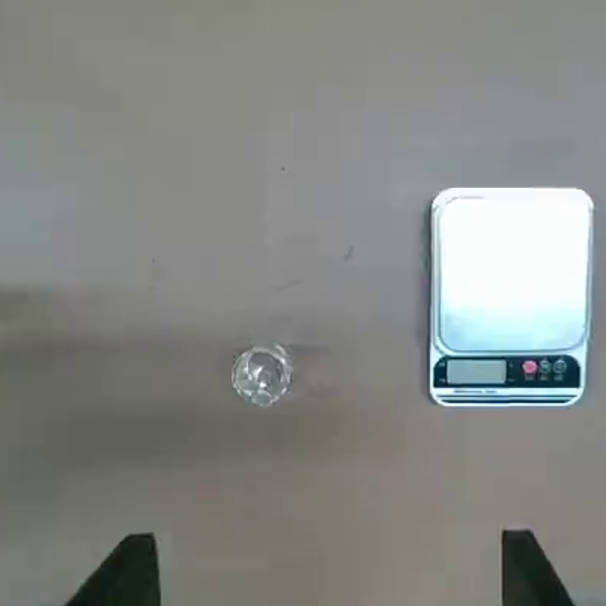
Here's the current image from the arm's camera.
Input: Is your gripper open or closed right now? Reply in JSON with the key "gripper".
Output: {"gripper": "open"}
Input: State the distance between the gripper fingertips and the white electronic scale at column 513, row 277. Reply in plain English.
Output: The gap from the gripper tips to the white electronic scale at column 513, row 277 is around 409 mm.
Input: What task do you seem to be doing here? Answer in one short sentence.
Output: I may be about to pick up the small clear object and place it on the scale.
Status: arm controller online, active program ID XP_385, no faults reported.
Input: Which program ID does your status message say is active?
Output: Program XP_385
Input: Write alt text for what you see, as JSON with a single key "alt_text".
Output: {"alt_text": "A small clear glass-like object and a white digital scale on a plain grayish-brown surface, with two dark gripper fingers at the bottom edge."}
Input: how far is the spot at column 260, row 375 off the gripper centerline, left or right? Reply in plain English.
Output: Measured left/right from the fingertips, the spot at column 260, row 375 sits 97 mm left.
